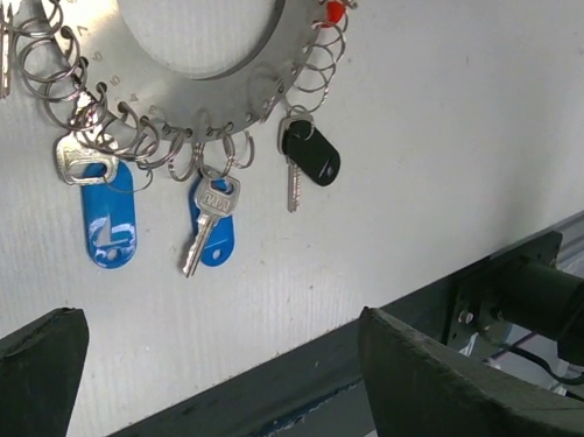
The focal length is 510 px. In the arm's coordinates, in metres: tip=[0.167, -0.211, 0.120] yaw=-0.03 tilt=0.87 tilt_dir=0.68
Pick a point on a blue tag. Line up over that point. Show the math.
Blue tag: at (110, 204)
Where the gripper would land: (77, 242)
Error right in the picture ≈ 0.015 m
Error up in the picture ≈ 0.015 m
Picture right, in the arm's axes = (cos(yaw), sin(yaw)) = (cos(-0.03), sin(-0.03)) = (1.000, -0.030)
Picture up, in the arm's axes = (-sin(yaw), cos(yaw)) = (0.030, 1.000)
Move = error right × picture right + error up × picture up = 0.015 × (1.000, -0.030) + 0.015 × (0.030, 1.000) = (0.015, 0.015) m
New position = tip + move = (0.167, -0.211) + (0.015, 0.015) = (0.182, -0.196) m
Distance to move = √(0.015² + 0.015²) = 0.021 m
Already lined up (within 0.02 m)? 0.021 ≥ 0.02, so no
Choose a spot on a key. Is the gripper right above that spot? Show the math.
Key: at (216, 201)
Where the gripper would land: (77, 242)
Error right in the picture ≈ 0.069 m
Error up in the picture ≈ 0.009 m
Picture right, in the arm's axes = (cos(yaw), sin(yaw)) = (cos(-0.03), sin(-0.03)) = (1.000, -0.030)
Picture up, in the arm's axes = (-sin(yaw), cos(yaw)) = (0.030, 1.000)
Move = error right × picture right + error up × picture up = 0.069 × (1.000, -0.030) + 0.009 × (0.030, 1.000) = (0.069, 0.007) m
New position = tip + move = (0.167, -0.211) + (0.069, 0.007) = (0.236, -0.204) m
Distance to move = √(0.069² + 0.007²) = 0.069 m
Lined up (within 0.02 m)? 0.069 ≥ 0.02, so no
